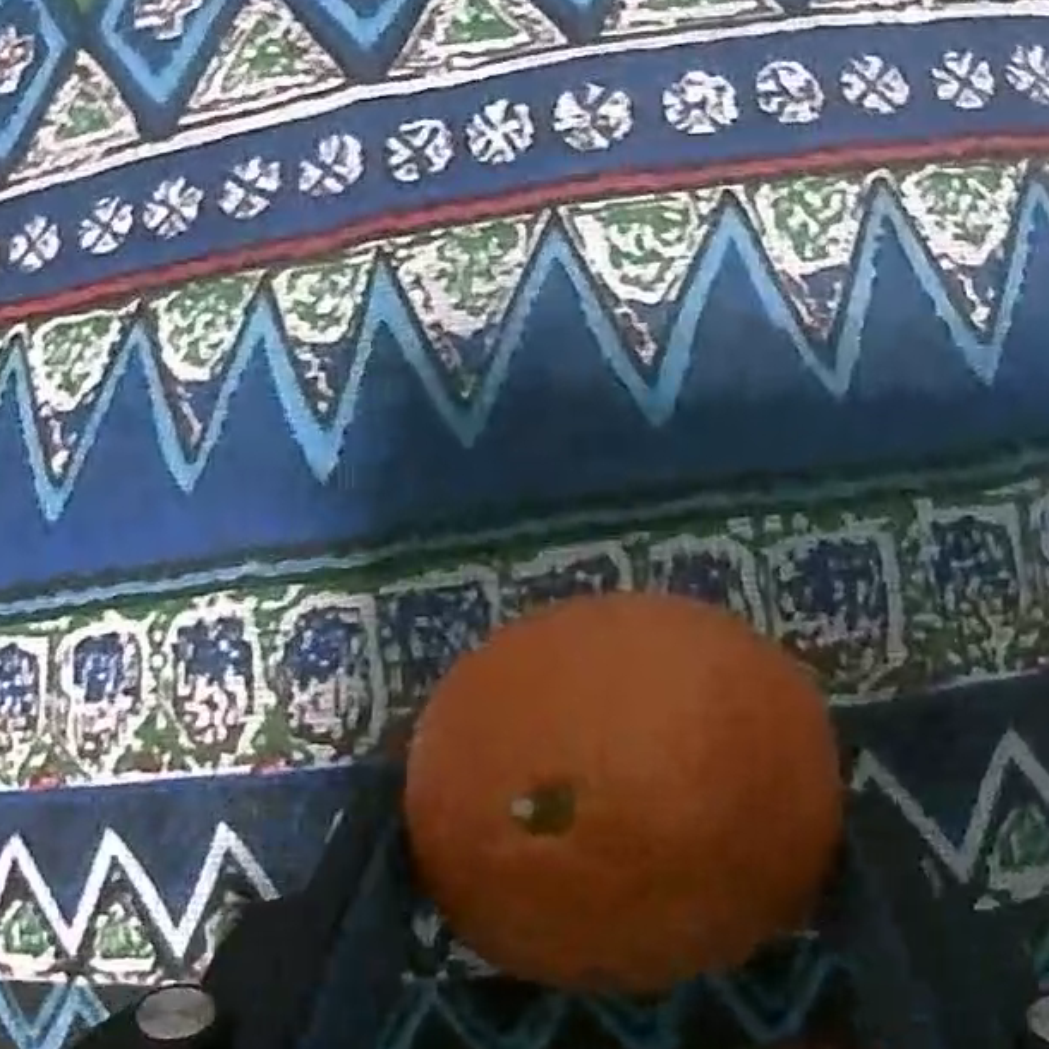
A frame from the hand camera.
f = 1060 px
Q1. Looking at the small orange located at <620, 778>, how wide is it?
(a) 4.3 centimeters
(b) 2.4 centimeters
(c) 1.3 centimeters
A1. (a) 4.3 centimeters

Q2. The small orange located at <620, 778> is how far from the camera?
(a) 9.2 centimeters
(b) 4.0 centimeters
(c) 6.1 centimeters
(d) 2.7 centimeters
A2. (a) 9.2 centimeters

